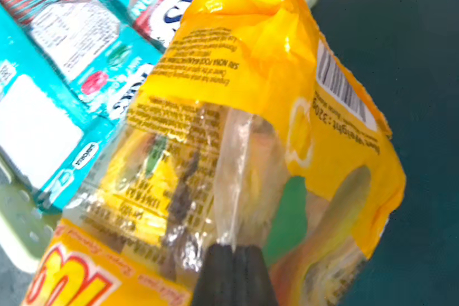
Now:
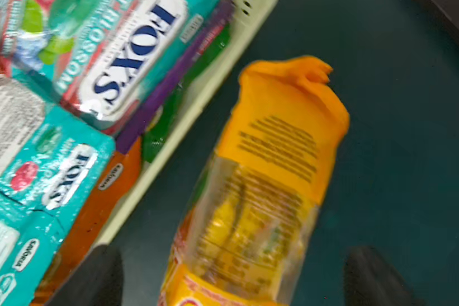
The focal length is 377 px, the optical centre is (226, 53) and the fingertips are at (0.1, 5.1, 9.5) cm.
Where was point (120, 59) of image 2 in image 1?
out of view
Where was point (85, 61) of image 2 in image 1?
out of view
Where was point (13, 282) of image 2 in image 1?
[71, 177]
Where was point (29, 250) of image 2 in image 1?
[88, 152]
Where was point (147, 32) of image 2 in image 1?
out of view
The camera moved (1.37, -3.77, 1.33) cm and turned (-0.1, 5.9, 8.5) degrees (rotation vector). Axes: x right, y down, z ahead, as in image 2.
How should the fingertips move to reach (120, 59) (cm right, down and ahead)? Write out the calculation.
In image 1: out of view, so can't triangulate
Estimated depth ~ 26.7 cm
Right of the camera = (x - centre x) * depth / focal length = (120 - 226) * 26.7 / 377 = -7.5 cm
Down from the camera = (y - centre y) * depth / focal length = (59 - 53) * 26.7 / 377 = 0.4 cm
From the fingertips = (right, down, depth) - fingertips = (-7.5, 0.4, 26.7) - (0.1, 5.1, 9.5) = (-7.6, -4.7, 17.2) cm
Is that point where the fingertips would close? no
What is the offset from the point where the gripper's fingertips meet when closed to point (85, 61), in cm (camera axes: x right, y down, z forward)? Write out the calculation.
In image 1: out of view, so can't triangulate
Estimated depth ~ 26.6 cm
Right of the camera = (x - centre x) * depth / focal length = (85 - 226) * 26.6 / 377 = -9.9 cm
Down from the camera = (y - centre y) * depth / focal length = (61 - 53) * 26.6 / 377 = 0.6 cm
From the fingertips = (right, down, depth) - fingertips = (-9.9, 0.6, 26.6) - (0.1, 5.1, 9.5) = (-10.0, -4.5, 17.1) cm
Is that point where the fingertips would close? no
